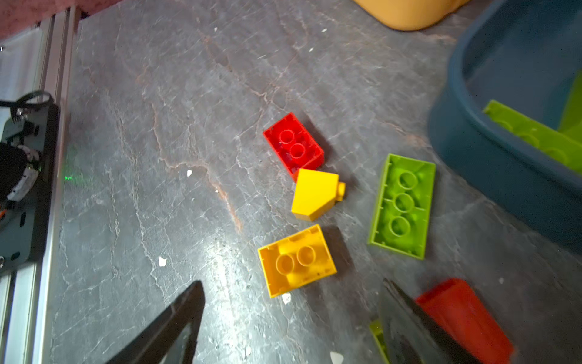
Prompt: If the robot grabbed at the view's centre and missed the green lego at (399, 230), which way should the next attempt move, left or right?
Response: right

Prompt: Is a right pan the correct fix for the green lego at (399, 230) being off-centre?
Response: yes

